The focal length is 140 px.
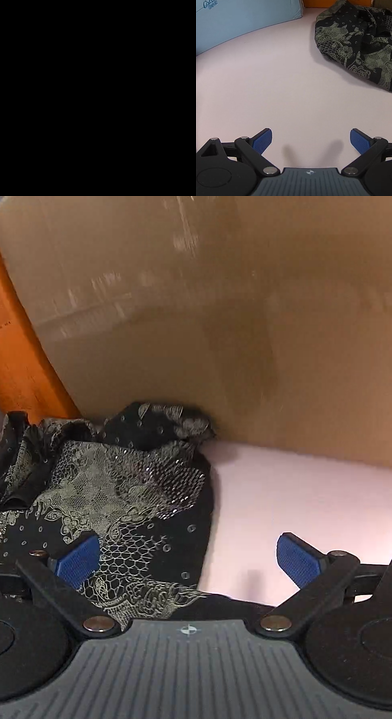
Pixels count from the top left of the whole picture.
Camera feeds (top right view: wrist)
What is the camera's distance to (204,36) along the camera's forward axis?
1.024 feet

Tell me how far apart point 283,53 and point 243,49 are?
113 millimetres

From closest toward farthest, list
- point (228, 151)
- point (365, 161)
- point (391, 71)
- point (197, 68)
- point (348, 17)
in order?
point (365, 161), point (228, 151), point (391, 71), point (348, 17), point (197, 68)

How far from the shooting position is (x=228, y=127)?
8.18 inches

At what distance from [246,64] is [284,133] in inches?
6.70

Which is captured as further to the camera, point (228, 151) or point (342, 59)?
point (342, 59)

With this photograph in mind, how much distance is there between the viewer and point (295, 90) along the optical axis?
0.689 feet

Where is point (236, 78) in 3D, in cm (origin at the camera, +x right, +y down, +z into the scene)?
(-11.7, -4.0, 25.7)

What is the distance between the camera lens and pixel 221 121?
0.22m

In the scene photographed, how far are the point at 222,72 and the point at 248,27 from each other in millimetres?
145

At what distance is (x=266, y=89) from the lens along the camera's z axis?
0.735 feet

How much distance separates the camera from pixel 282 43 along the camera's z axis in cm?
27.4

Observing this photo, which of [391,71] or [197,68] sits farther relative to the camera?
[197,68]

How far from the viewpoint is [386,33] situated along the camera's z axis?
21.9 cm

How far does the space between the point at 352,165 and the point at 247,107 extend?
7.49 inches

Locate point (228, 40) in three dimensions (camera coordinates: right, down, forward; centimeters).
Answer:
(-19.9, -16.7, 34.7)

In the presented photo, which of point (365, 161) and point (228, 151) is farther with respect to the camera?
point (228, 151)

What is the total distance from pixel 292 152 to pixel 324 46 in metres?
0.17

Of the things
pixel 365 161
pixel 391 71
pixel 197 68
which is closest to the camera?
pixel 365 161

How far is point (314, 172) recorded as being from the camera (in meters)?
0.06

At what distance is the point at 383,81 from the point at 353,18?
0.15 m

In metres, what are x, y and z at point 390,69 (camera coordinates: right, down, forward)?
(0.150, -0.046, 0.173)

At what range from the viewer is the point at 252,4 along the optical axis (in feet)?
0.86
